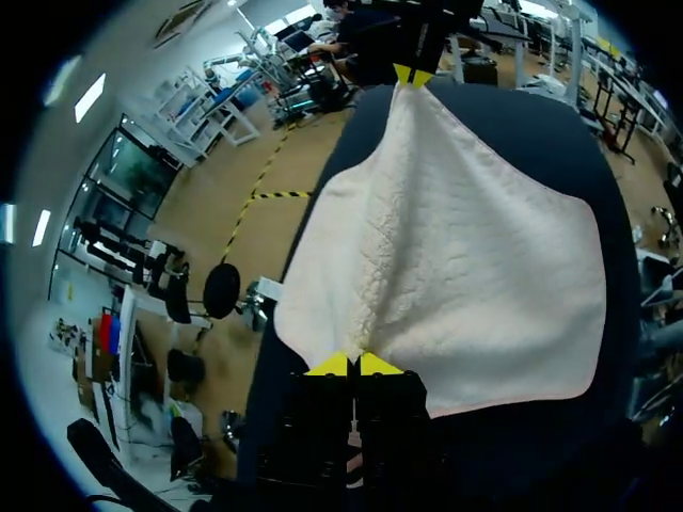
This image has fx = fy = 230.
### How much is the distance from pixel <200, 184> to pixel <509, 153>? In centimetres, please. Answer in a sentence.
The segment joining pixel <200, 184> and pixel <509, 153> has a length of 347.2 centimetres.

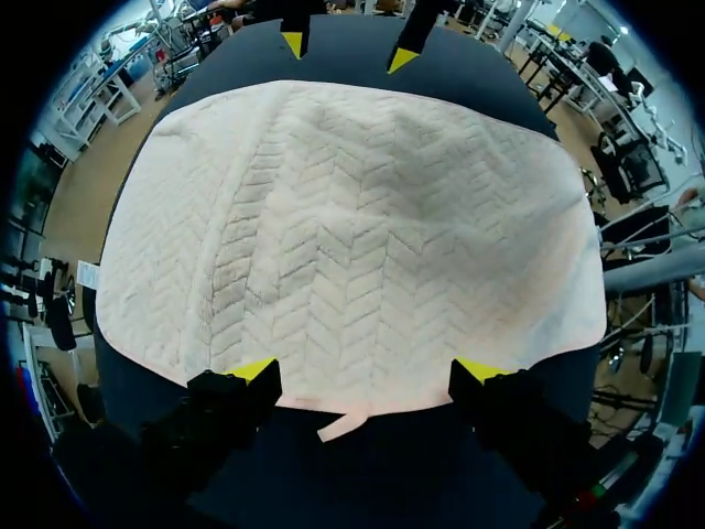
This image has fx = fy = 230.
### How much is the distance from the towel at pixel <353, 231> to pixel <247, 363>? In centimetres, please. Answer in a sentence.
The segment joining the towel at pixel <353, 231> and pixel <247, 363> has a length of 13.0 centimetres.

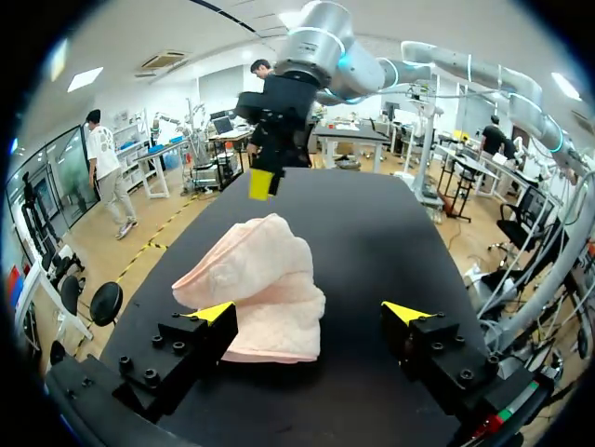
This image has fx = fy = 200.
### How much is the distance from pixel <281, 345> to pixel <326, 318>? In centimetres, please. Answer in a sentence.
The segment joining pixel <281, 345> and pixel <326, 318> has a length of 10.4 centimetres.

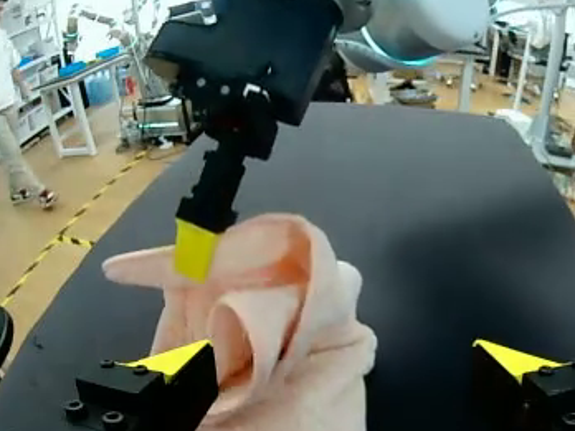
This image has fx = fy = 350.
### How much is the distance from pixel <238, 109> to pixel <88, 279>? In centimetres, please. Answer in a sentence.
The segment joining pixel <238, 109> and pixel <88, 279> has a length of 34.5 centimetres.

